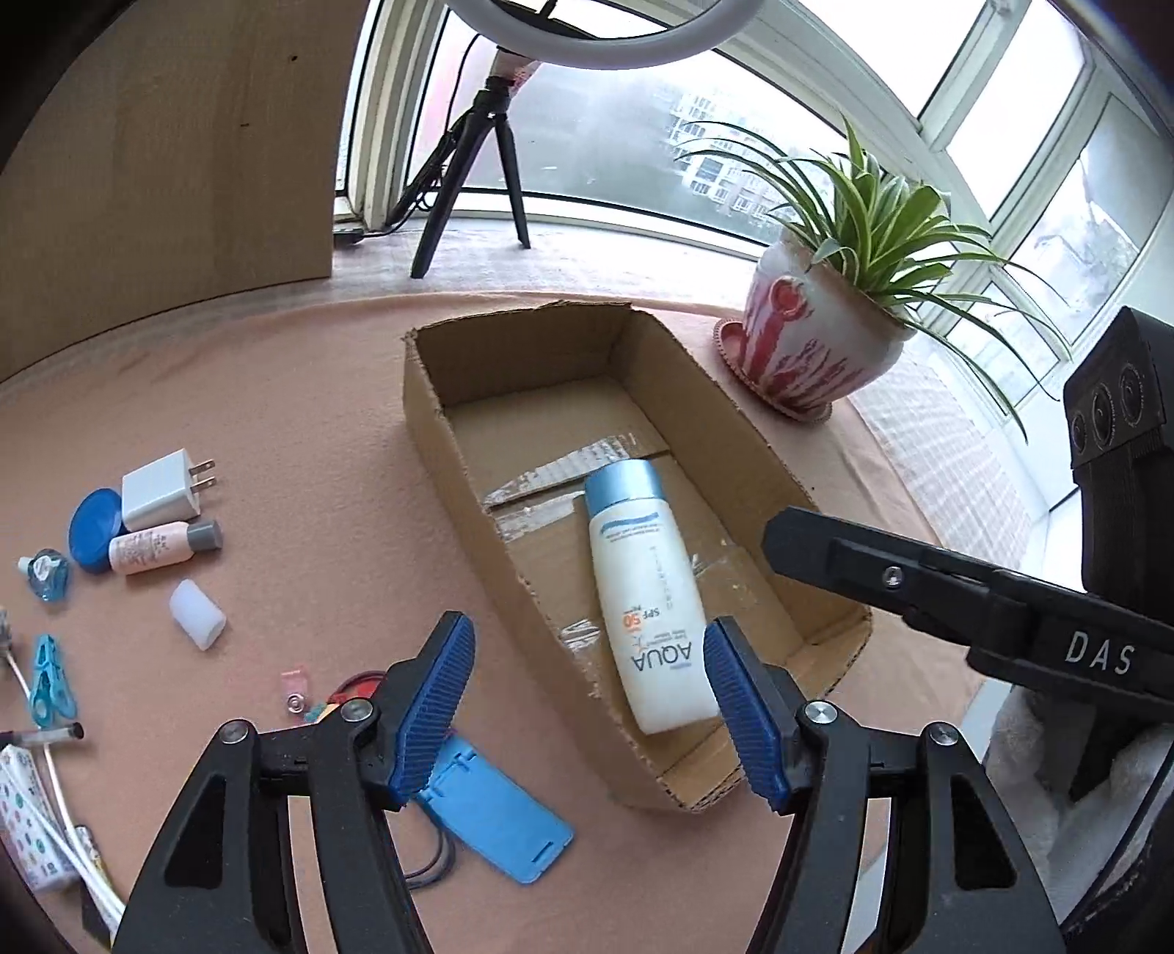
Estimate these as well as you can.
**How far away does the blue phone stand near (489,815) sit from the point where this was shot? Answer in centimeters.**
About 15.4 centimeters.

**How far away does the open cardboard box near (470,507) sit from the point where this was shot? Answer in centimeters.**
About 18.4 centimeters.

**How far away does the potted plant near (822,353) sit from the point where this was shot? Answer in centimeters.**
About 32.0 centimeters.

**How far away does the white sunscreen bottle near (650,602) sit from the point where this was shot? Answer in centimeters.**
About 20.1 centimeters.

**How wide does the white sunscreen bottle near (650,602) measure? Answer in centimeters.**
About 4.9 centimeters.

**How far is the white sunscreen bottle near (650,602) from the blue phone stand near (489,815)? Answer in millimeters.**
About 121 millimeters.

